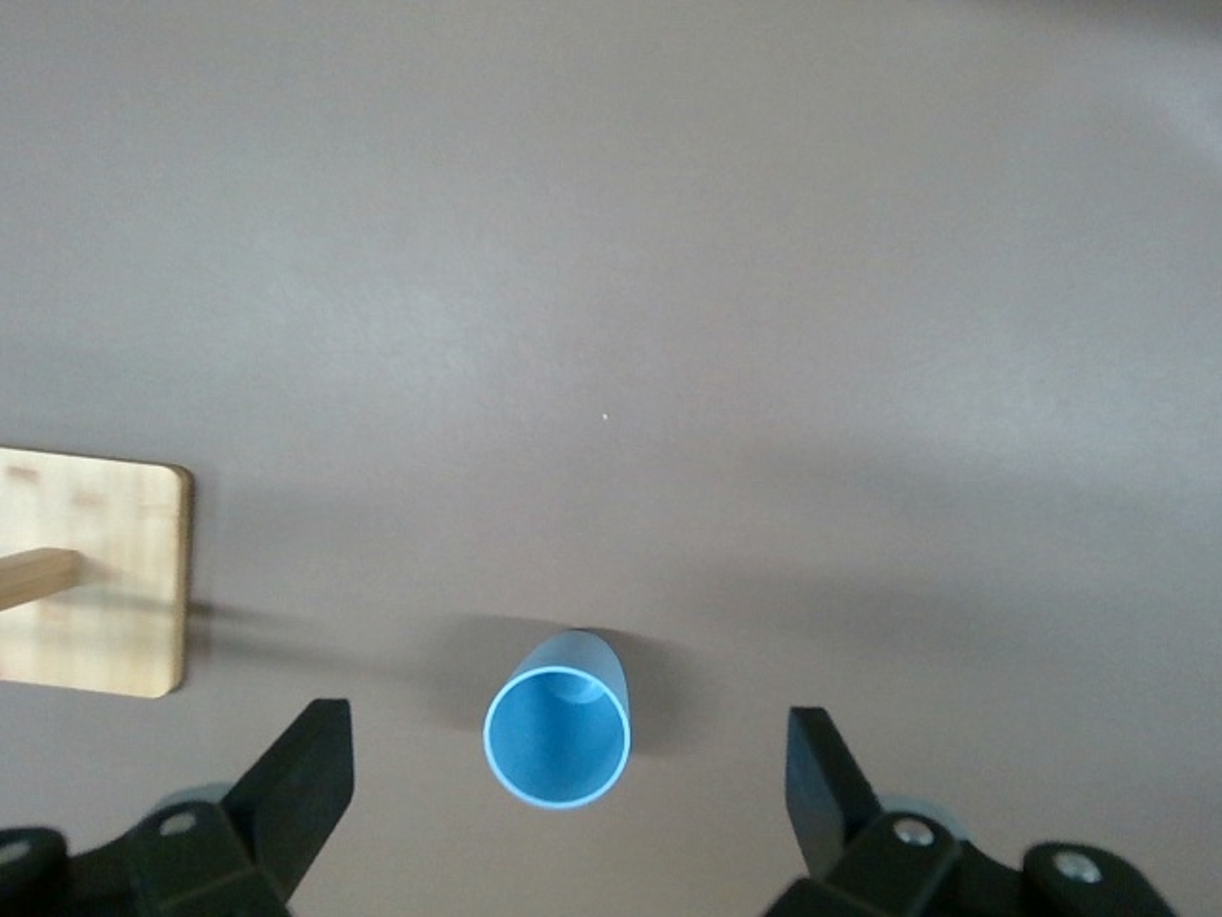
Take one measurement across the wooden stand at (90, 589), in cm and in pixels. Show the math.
Actual size ≈ 15.8 cm
Edges: (86, 688), (96, 459)
Size in the image = √((96 - 86)² + (688 - 459)²) = 229 px
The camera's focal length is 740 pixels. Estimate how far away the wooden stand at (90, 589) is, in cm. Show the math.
Distance from the camera = focal length · actual size / size in the image = 740 · 15.8 / 229 = 51.1 cm
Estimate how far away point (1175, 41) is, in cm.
44.5
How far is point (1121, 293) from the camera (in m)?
0.460
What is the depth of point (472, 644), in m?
0.499
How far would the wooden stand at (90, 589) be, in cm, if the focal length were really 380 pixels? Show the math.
Distance from the camera = focal length · actual size / size in the image = 380 · 15.8 / 229 = 26.2 cm
